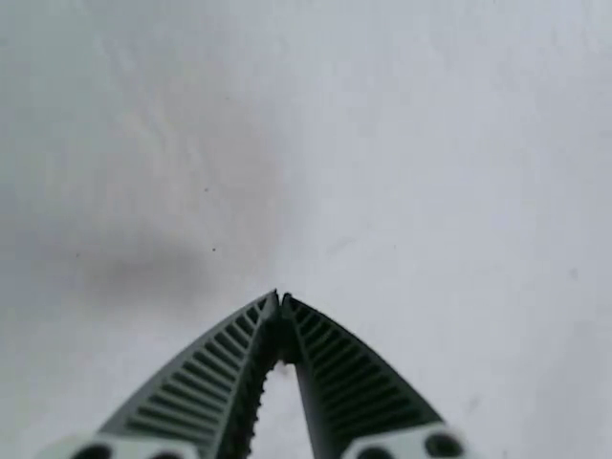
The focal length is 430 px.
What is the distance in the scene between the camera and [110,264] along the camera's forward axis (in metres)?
0.121

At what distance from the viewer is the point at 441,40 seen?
0.559 ft

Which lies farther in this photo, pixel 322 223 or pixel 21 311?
pixel 322 223

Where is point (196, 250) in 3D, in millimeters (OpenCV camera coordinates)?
(-33, 6, 130)

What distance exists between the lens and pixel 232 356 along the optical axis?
96mm

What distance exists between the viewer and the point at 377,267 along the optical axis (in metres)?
0.155

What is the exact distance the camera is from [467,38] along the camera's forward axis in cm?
17.6

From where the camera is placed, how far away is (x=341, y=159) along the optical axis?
0.151 metres

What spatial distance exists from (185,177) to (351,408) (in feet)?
0.266

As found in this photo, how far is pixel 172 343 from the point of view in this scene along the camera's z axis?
0.127 metres

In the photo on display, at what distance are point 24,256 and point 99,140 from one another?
0.121ft

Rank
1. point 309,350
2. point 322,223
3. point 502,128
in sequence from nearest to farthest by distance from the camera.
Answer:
point 309,350 → point 322,223 → point 502,128

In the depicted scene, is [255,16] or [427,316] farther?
[427,316]

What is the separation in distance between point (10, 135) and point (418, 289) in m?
0.137

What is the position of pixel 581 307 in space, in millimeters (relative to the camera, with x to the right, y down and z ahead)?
(125, 35, 196)

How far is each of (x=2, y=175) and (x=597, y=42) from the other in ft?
0.828

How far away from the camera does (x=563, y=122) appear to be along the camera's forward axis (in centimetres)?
19.6

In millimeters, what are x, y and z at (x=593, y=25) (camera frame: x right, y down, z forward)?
(140, -99, 208)

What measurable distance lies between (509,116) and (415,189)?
5.9cm

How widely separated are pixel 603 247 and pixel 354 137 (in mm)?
139

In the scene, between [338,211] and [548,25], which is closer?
[338,211]

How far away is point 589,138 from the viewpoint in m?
0.203

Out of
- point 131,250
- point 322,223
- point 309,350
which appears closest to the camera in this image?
point 309,350
